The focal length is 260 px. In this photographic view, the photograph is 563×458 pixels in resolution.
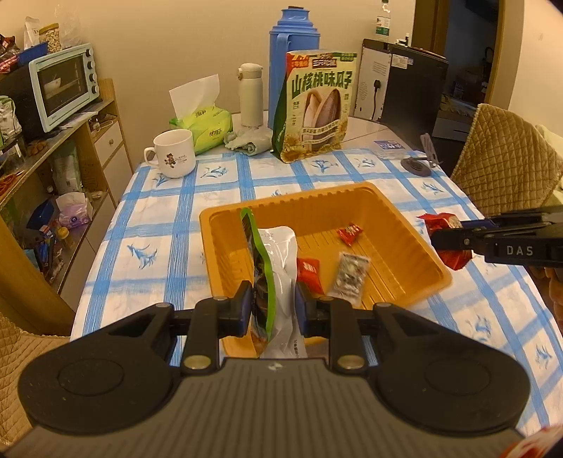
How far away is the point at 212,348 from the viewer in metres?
0.066

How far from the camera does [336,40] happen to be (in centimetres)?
98.5

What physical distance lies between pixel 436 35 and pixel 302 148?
2.570 m

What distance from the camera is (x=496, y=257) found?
0.134m

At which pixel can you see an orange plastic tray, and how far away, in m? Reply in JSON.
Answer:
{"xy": [394, 246], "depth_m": 0.354}

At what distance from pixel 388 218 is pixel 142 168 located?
0.542m

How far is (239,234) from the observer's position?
1.220ft

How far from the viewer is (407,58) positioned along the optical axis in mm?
779

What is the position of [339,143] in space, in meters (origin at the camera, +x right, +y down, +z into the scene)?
(0.166, -0.203, 0.634)

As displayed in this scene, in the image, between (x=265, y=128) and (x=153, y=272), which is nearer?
(x=153, y=272)

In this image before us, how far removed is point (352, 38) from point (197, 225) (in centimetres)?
114.2

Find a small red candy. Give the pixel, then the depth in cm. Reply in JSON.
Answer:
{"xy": [348, 233], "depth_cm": 39.0}

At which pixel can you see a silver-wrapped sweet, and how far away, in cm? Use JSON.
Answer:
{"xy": [348, 277], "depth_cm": 32.2}

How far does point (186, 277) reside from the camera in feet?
1.126

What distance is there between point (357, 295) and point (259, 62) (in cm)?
112.6

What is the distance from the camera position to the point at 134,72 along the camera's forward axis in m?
0.975

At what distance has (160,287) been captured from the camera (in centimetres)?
32.9

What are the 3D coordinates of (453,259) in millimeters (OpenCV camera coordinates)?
(157, 32, 191)

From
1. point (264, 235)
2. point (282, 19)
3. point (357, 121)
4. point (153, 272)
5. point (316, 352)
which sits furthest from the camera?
point (357, 121)

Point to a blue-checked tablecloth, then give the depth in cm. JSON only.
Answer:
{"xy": [165, 226], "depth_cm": 41.9}

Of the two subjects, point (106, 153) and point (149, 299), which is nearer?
point (149, 299)

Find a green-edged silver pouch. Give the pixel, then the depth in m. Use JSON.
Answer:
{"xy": [277, 268], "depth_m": 0.139}
